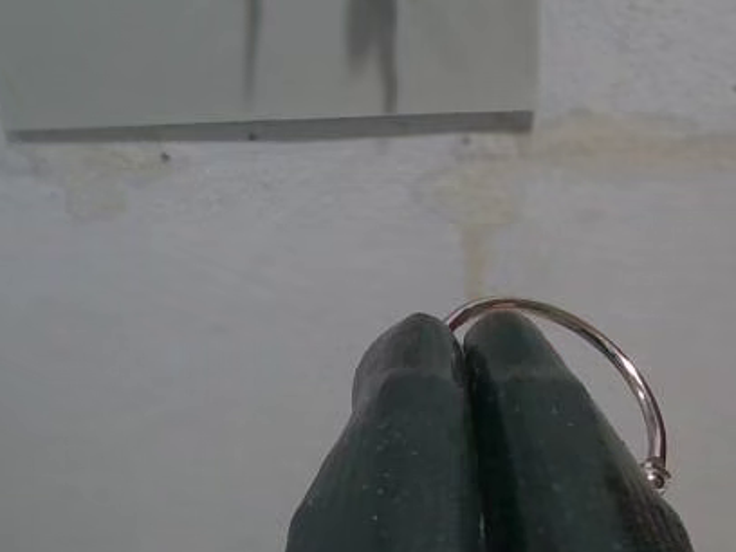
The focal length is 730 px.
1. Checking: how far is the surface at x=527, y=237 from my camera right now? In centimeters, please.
About 40.7 cm
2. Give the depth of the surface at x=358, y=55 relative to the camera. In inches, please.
About 14.9 in
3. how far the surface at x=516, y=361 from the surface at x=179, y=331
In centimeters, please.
About 41.1 cm
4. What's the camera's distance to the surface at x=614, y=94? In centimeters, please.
About 37.2 cm
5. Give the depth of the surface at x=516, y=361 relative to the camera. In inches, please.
About 3.1 in
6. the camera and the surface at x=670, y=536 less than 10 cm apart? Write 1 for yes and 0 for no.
1
